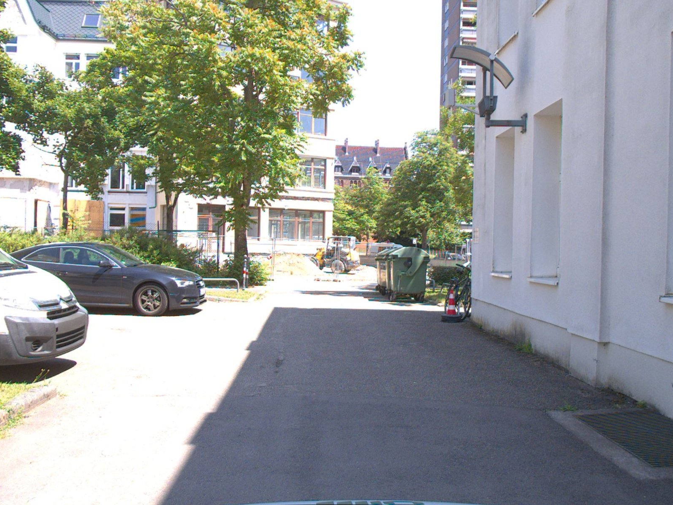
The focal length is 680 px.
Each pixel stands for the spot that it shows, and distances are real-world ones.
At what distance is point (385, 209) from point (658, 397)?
60704mm

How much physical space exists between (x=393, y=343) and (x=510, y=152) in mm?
3916

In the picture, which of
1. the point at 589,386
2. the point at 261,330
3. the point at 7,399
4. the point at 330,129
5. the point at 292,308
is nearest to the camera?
the point at 7,399

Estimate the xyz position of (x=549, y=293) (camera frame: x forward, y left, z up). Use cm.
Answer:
(905, -284, -53)

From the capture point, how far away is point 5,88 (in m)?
22.9

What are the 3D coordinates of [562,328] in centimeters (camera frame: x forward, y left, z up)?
(869, -288, -92)

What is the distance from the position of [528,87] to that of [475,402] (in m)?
5.31

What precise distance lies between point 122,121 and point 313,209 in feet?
107

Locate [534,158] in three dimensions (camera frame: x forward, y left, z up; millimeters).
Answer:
(9795, -2860, 1286)

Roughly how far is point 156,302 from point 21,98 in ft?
39.1

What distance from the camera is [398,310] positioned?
1570 centimetres

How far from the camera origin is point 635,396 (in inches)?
264

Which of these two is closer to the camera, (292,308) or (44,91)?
(292,308)

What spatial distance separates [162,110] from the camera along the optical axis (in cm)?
2259

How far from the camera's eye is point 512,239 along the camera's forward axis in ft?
38.5

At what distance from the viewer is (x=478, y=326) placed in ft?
41.7

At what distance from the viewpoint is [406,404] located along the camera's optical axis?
6379 millimetres

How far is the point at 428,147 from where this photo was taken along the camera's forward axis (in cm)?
6566

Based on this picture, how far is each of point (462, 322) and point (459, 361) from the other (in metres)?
4.72

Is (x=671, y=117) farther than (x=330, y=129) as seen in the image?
No

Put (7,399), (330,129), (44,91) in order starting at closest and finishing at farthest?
(7,399) → (44,91) → (330,129)

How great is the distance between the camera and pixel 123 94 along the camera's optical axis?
25.8 m

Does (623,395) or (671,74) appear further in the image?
(623,395)
